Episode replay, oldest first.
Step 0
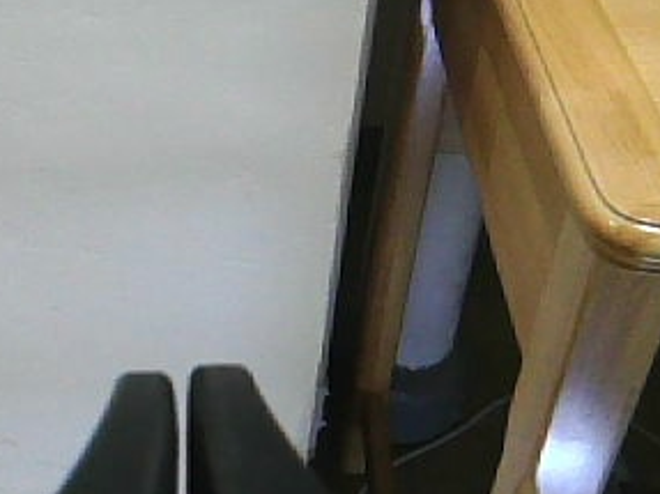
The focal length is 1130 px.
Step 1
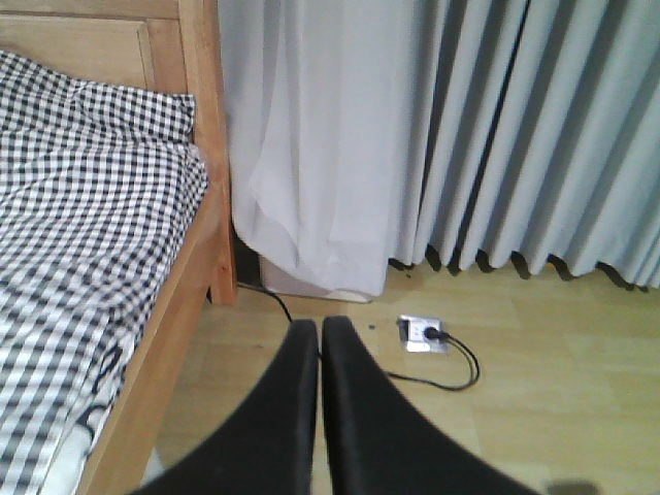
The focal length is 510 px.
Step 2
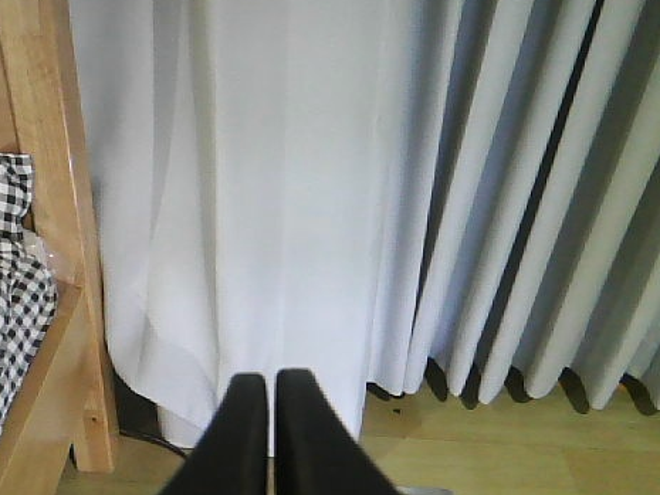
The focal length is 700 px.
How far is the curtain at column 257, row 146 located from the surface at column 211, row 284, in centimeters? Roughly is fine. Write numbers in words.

twenty-one centimetres

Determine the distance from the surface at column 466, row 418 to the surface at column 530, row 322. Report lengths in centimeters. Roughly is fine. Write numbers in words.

twenty-two centimetres

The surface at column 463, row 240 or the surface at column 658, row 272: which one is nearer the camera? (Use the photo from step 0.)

the surface at column 658, row 272

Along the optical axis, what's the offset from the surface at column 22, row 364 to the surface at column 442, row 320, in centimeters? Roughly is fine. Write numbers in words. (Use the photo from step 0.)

thirty-nine centimetres

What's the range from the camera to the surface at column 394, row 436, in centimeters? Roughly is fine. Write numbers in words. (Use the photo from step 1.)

seven centimetres

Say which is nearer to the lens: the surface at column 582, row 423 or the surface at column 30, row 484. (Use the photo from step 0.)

the surface at column 582, row 423

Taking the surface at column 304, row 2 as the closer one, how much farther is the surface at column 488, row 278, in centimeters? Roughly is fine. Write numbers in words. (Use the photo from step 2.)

thirty-six centimetres

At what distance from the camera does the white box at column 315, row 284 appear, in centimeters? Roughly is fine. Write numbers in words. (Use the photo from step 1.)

one hundred thirty-six centimetres

